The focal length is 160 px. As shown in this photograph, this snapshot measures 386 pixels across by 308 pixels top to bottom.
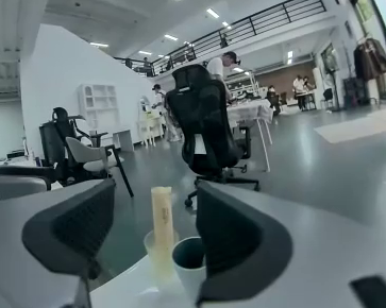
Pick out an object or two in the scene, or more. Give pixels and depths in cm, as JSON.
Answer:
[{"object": "tube", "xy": [160, 232], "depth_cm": 37.3}]

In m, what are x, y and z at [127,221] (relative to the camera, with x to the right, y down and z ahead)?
(-0.536, 0.612, 1.338)

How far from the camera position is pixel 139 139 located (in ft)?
15.133

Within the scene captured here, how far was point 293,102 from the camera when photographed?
19.822 feet

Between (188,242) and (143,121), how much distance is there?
4529 mm

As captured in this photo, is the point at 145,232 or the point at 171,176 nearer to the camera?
the point at 145,232

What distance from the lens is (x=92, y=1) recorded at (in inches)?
137.12

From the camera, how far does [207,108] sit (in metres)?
1.103

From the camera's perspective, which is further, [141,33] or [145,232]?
[141,33]

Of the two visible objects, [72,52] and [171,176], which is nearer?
[171,176]

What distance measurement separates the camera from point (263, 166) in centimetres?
192.4

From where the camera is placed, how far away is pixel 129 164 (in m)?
2.921

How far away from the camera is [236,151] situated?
1202 millimetres

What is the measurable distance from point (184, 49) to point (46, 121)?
629.6cm

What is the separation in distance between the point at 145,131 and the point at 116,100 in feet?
4.173

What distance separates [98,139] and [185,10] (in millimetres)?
6350

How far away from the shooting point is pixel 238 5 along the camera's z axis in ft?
13.565

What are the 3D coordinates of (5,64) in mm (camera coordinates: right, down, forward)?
(-4039, -1681, 1605)
